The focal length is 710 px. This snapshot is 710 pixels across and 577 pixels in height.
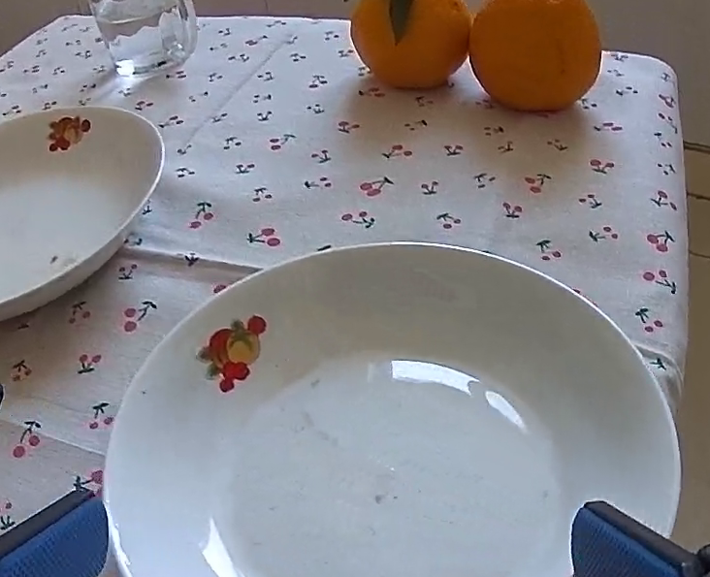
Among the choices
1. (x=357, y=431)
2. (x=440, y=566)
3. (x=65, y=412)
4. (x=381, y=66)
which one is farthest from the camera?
(x=381, y=66)

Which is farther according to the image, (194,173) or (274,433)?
(194,173)

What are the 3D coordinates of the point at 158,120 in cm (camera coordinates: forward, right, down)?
(45.3, -12.8, -11.1)

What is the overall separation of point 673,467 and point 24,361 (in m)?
0.269

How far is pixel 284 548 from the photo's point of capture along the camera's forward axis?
22.5cm

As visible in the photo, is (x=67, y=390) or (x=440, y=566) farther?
(x=67, y=390)

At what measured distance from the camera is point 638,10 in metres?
1.041

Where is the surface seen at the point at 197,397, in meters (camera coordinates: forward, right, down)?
(0.253, -0.057, 0.039)

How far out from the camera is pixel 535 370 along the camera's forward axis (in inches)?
9.99

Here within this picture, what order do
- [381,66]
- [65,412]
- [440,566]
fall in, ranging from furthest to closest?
[381,66], [65,412], [440,566]

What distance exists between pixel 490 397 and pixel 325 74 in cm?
29.7

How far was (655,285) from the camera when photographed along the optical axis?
0.311 m

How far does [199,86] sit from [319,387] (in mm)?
290

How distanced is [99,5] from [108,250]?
0.823 ft

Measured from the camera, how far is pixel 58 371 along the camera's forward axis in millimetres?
299

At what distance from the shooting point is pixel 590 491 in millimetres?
220

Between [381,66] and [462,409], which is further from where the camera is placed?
[381,66]

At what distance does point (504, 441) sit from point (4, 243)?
28.8 cm

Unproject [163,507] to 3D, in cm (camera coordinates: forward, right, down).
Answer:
(22.0, -6.2, 7.0)

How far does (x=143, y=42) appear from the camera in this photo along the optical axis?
0.487 meters

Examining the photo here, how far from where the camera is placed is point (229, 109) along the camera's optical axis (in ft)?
1.493

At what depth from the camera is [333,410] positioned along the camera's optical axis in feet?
0.863

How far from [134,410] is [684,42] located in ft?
3.640
